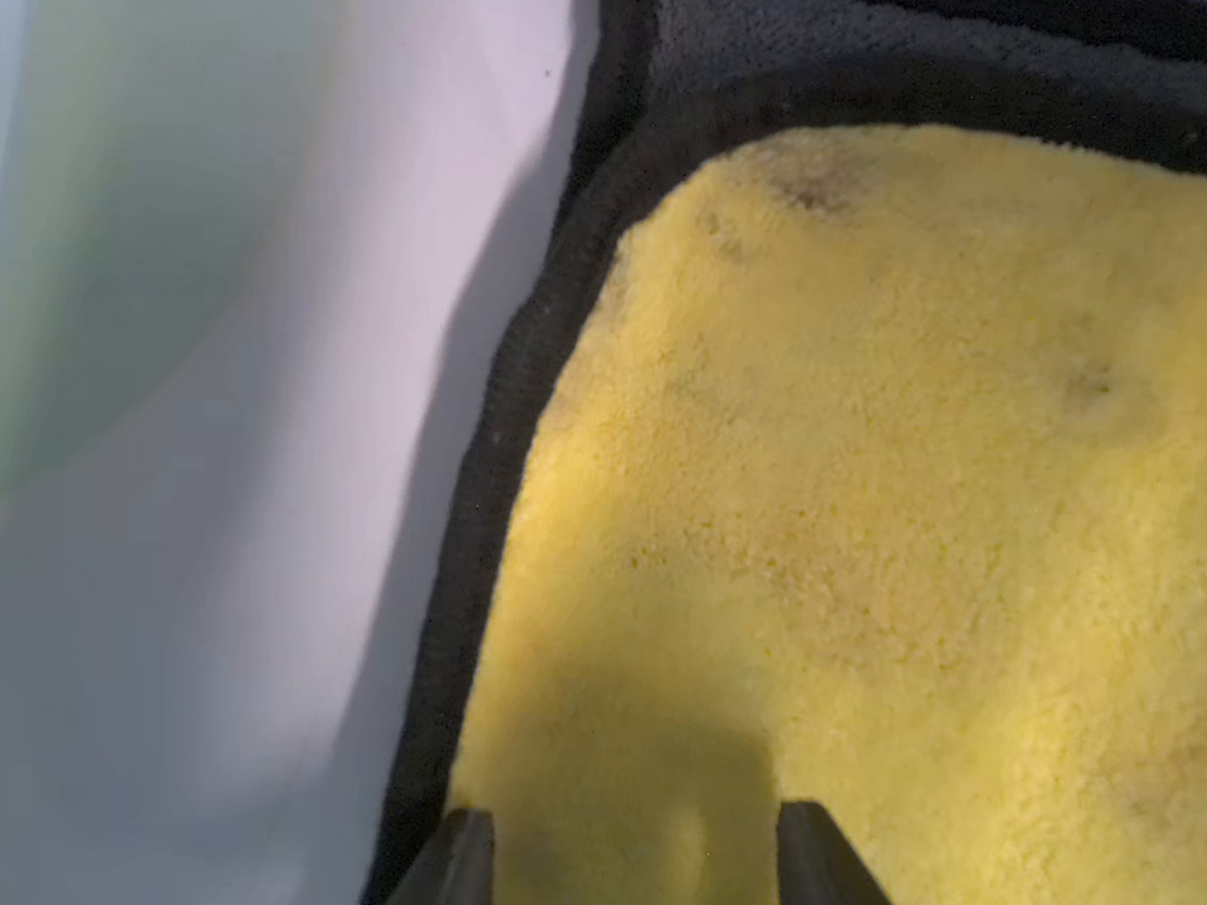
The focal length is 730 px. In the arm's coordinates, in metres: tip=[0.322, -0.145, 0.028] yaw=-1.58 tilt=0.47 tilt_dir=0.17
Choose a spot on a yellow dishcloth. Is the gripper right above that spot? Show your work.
Yellow dishcloth: pixel (1103, 516)
Where the gripper would land: (645, 765)
Offset right in the image ≈ 0.062 m
Offset up in the image ≈ 0.034 m
Image right, in the arm's axes = (cos(yaw), sin(yaw)) = (cos(-1.58), sin(-1.58)) = (-0.009, -1.000)
Image up, in the arm's axes = (-sin(yaw), cos(yaw)) = (1.000, -0.009)
Move = offset right × image right + offset up × image up = 0.062 × (-0.009, -1.000) + 0.034 × (1.000, -0.009) = (0.033, -0.062) m
Goal = tip + move = (0.322, -0.145) + (0.033, -0.062) = (0.355, -0.207) m
Length of the move = √(0.033² + (-0.062)²) = 0.070 m
Lined up (within 0.02 m)? 0.070 ≥ 0.02, so no
